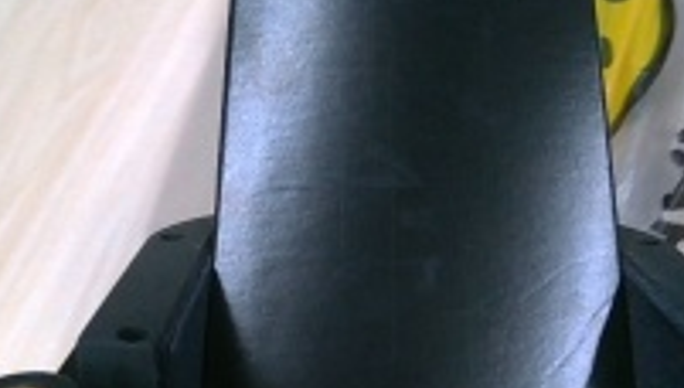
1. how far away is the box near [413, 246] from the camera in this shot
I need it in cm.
9.6 cm.
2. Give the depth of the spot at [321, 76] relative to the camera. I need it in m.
0.107 m.
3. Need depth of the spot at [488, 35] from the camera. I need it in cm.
11.1 cm.
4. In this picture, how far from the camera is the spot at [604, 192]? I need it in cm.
9.9 cm.
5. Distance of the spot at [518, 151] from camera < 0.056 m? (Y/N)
N.
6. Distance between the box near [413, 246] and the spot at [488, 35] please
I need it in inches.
1.4 in.
